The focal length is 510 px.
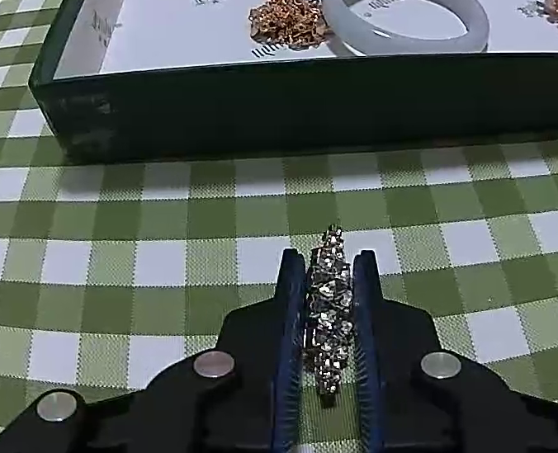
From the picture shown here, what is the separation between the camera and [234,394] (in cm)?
7.8

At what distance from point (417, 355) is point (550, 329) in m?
0.062

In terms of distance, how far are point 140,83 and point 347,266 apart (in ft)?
0.241

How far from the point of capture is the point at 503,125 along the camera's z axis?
0.154 m

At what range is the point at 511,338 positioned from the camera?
121 mm

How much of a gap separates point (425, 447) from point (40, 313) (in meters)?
0.108

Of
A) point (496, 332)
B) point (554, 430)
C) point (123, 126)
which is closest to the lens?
point (554, 430)

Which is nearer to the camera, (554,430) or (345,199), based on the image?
(554,430)

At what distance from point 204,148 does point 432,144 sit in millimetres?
73

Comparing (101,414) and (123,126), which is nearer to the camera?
(101,414)

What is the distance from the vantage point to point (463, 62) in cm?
12.9

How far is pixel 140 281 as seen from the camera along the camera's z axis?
13.6 cm

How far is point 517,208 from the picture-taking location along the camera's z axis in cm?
14.3

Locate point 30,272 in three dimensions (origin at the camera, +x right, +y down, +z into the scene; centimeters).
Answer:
(-7.3, 1.6, 13.7)

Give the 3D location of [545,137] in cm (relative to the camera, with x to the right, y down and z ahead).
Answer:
(9.2, -2.9, 15.8)

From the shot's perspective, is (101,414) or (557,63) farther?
(557,63)

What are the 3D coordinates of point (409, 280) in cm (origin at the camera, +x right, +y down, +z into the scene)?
(3.4, 1.5, 13.3)

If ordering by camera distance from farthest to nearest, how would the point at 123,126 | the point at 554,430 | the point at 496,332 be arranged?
the point at 123,126 → the point at 496,332 → the point at 554,430

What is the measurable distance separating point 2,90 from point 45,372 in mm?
123

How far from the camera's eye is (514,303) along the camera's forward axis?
4.99 inches

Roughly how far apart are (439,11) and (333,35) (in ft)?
0.174

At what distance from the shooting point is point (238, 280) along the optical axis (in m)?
0.135

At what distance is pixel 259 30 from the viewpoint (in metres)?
0.187
